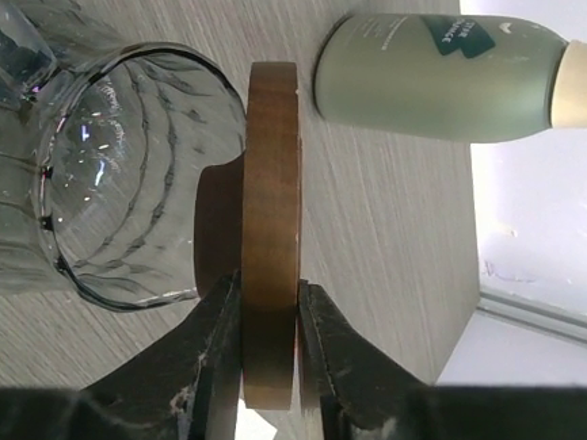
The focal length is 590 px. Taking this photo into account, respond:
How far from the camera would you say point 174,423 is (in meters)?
0.060

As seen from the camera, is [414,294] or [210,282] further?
[414,294]

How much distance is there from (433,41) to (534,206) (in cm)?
40.7

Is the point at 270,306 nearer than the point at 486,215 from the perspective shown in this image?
Yes

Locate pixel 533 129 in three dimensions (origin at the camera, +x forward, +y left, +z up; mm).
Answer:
(322, -130, 49)

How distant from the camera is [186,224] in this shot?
20.6cm

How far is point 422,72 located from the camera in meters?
0.330

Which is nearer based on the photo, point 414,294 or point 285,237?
point 285,237

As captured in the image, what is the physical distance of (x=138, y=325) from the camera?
0.985 feet

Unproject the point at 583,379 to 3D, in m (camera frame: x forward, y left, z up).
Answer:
(0.742, -0.366, -0.202)

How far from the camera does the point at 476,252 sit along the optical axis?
0.743 metres

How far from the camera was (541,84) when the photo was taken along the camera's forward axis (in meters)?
0.305

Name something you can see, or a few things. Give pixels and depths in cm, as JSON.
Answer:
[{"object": "green pump bottle", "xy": [441, 73], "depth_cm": 32.5}, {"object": "round wooden disc", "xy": [271, 209], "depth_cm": 12.8}]

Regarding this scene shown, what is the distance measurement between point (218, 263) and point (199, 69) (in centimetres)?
5.6

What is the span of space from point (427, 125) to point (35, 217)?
0.247 m

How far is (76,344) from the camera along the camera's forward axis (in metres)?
0.271

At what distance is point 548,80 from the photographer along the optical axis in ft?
0.998

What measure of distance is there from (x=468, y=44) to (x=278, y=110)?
0.740 ft
